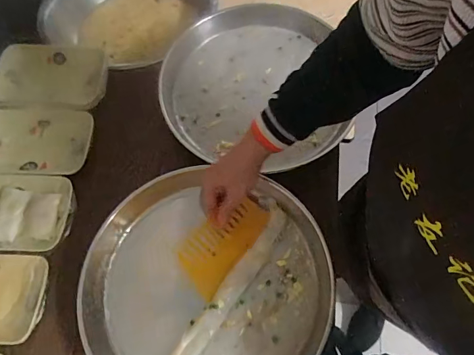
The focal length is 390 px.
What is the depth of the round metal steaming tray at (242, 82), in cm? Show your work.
Edges: (165, 122), (351, 123)
Real size ≈ 33.3 cm
Size in the image = √((351 − 165)² + (123 − 122)²) = 186 px
Distance from the camera = focal length × real size / size in the image = 390 × 33.3 / 186 = 69.8 cm
